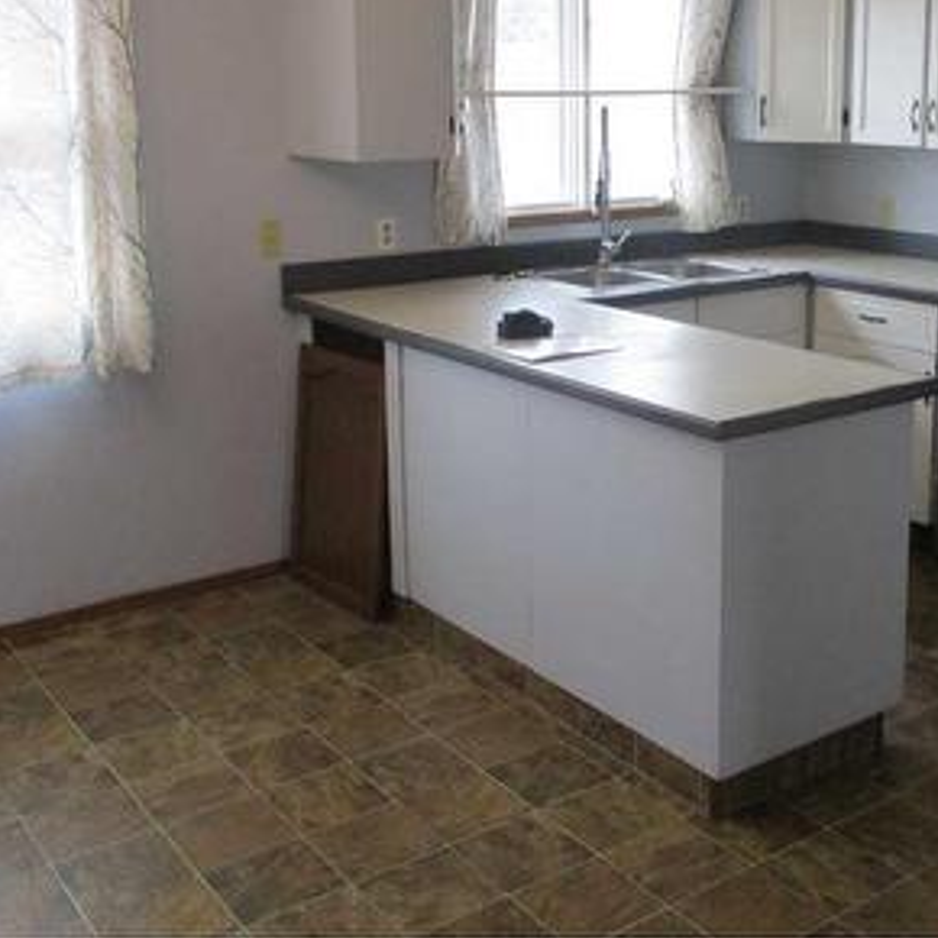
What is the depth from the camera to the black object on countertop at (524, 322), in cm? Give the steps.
Opposite edges: (496, 325), (553, 323)
Real span parallel to the image plane ≈ 15.2 cm
Apparent span = √((553 - 496)² + (325 - 323)²) = 57 px
Focal length ≈ 1350 px
Distance = focal length × real span / apparent span = 1350 × 15.2 / 57 = 360.0 cm
